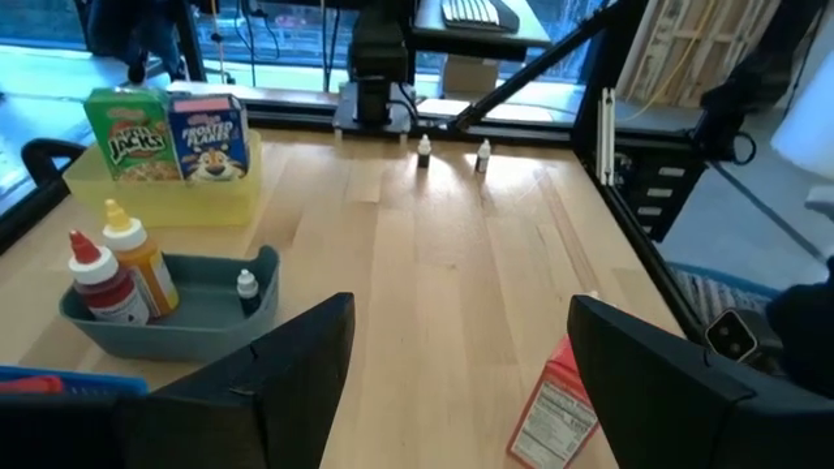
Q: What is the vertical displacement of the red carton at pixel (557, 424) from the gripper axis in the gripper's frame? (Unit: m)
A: Down by 0.150 m.
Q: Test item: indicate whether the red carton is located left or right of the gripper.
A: Right.
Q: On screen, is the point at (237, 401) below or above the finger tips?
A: Below.
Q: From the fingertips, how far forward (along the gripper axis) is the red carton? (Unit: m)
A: 0.118 m.
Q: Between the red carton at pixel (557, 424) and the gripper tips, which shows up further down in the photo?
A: The red carton at pixel (557, 424).
